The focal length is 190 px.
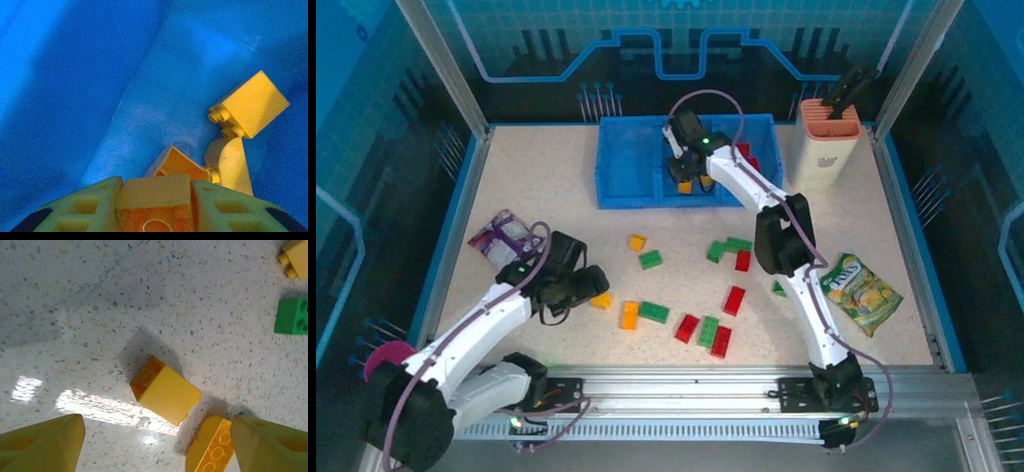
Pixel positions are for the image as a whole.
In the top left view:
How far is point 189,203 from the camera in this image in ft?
0.216

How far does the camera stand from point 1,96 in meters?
0.045

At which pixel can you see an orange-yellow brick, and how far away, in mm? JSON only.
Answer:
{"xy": [153, 200], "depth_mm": 68}

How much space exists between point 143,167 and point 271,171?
9.7cm

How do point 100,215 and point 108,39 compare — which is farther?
point 108,39

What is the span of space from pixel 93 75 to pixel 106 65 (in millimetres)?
11

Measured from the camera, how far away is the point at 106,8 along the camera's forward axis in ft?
0.218

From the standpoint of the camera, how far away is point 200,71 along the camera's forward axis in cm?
16.1

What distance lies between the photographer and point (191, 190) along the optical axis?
85mm

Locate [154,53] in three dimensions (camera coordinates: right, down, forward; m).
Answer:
(0.000, -0.054, 0.161)

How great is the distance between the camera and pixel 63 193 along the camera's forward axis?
0.388 feet

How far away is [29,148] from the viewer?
0.203ft

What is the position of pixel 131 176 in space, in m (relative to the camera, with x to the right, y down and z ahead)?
(-0.019, 0.047, 0.150)

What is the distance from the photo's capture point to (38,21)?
4.8cm

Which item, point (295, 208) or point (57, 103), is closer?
point (57, 103)

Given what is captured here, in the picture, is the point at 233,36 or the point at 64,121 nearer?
the point at 64,121

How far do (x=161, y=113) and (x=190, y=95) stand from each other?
29mm

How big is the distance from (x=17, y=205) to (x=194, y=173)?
98mm
